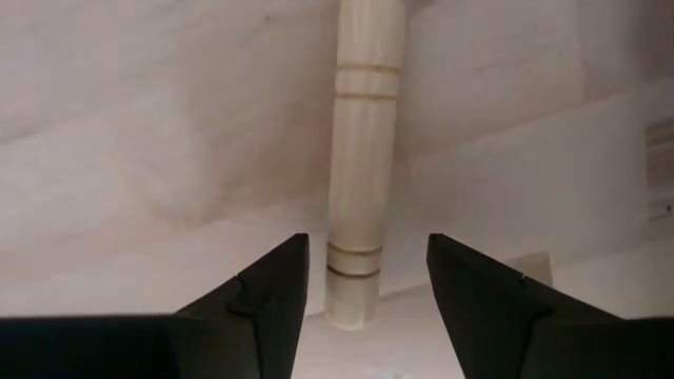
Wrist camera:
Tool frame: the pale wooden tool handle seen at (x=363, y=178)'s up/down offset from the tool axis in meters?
up: 0.026m
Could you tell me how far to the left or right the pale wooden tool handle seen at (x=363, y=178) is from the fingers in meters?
left: 0.003m
